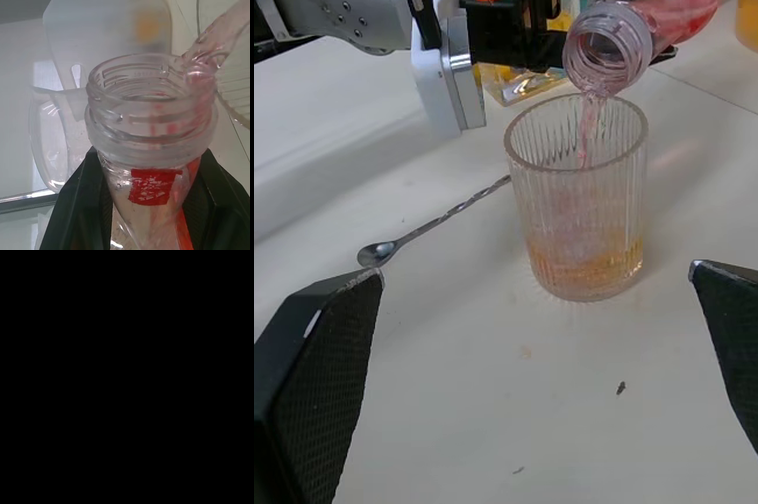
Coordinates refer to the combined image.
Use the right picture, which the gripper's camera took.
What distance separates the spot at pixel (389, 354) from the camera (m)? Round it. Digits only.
0.26
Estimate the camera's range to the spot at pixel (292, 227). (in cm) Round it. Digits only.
36
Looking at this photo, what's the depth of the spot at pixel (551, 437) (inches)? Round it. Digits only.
9
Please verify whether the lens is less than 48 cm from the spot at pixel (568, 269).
yep
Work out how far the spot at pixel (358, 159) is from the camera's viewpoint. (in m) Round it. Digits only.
0.41
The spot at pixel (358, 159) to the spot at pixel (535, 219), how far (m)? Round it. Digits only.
0.24
